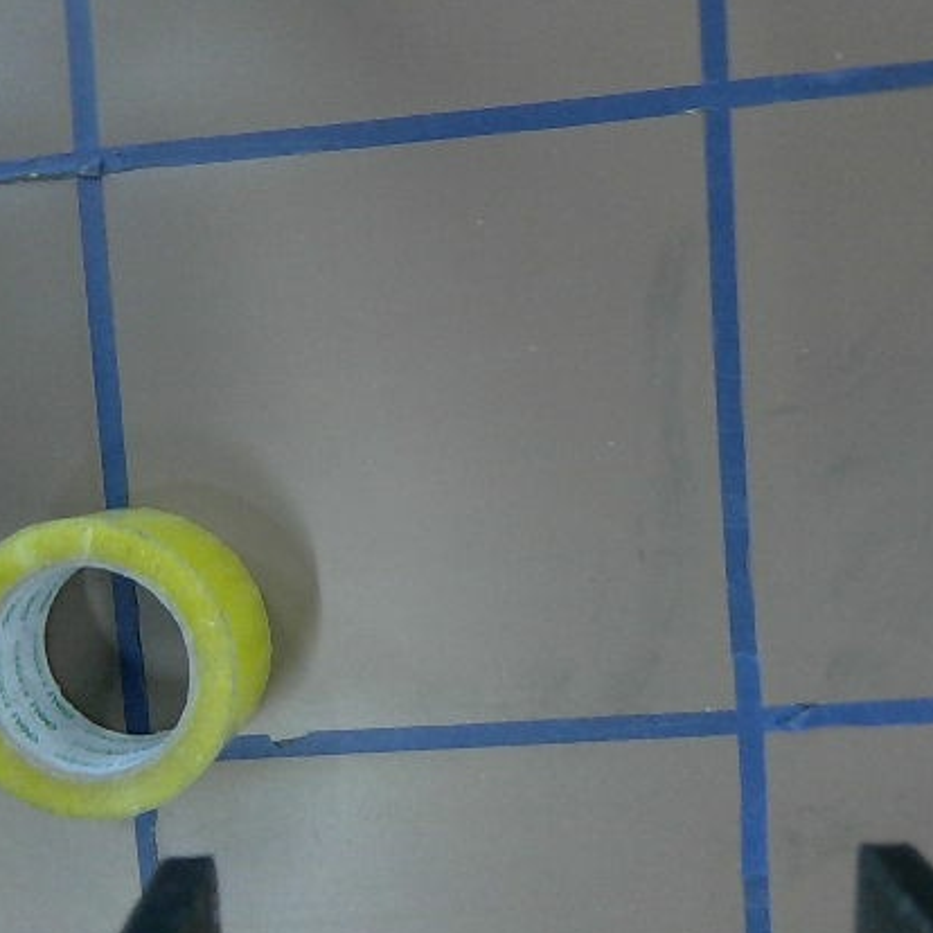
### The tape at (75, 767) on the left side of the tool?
yes

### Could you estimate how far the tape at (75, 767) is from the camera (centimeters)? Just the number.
38.5

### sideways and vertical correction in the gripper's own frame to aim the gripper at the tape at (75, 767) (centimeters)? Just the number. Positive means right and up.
[-15.3, -6.4]

